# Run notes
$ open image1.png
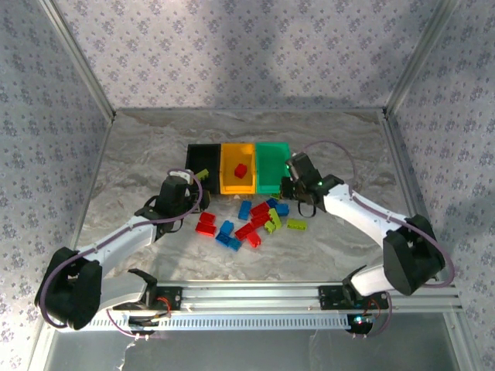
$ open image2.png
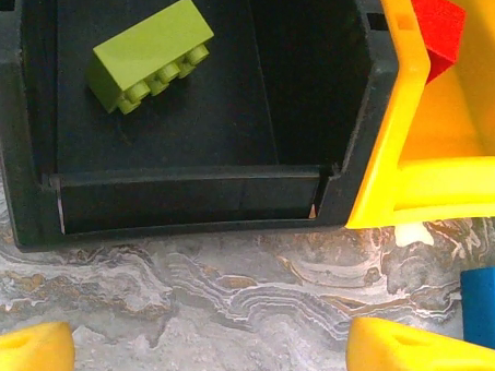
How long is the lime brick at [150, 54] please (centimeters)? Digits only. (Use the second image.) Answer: 6
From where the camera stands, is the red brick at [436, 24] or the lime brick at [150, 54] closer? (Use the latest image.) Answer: lime brick
